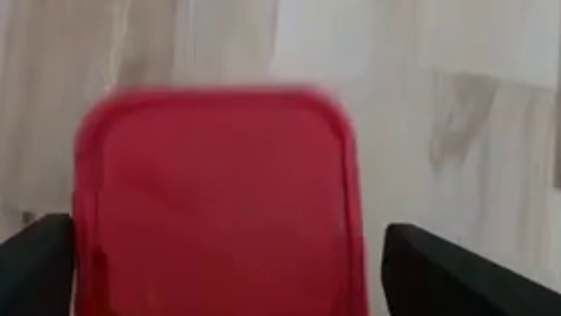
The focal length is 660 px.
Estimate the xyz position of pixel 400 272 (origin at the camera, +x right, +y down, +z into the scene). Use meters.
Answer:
(0.018, 0.017, 0.104)

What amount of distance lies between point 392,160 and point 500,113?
0.124ft

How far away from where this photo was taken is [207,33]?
19.3 cm

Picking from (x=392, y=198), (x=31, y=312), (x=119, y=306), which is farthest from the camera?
(x=392, y=198)

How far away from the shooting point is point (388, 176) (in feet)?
0.664

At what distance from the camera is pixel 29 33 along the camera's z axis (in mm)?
180

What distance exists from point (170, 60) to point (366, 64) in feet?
0.193

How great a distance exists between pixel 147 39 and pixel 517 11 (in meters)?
0.116

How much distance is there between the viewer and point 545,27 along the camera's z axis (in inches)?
8.68

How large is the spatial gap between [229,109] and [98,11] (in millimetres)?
95

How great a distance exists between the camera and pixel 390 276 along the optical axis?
0.356 ft

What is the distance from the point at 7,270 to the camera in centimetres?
7.9

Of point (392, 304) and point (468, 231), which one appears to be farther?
point (468, 231)

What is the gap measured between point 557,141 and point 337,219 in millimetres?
130

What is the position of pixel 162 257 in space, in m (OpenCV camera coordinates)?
(-0.019, 0.016, 0.103)

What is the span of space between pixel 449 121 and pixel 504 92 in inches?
0.80

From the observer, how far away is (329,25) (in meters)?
0.203

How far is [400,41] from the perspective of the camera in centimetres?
20.8

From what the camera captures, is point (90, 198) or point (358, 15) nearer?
point (90, 198)

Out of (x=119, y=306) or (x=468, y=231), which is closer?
(x=119, y=306)

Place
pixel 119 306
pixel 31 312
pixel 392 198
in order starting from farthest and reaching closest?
pixel 392 198 → pixel 119 306 → pixel 31 312

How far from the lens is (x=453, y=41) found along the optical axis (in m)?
0.212

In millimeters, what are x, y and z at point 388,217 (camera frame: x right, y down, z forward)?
(30, 17, 201)
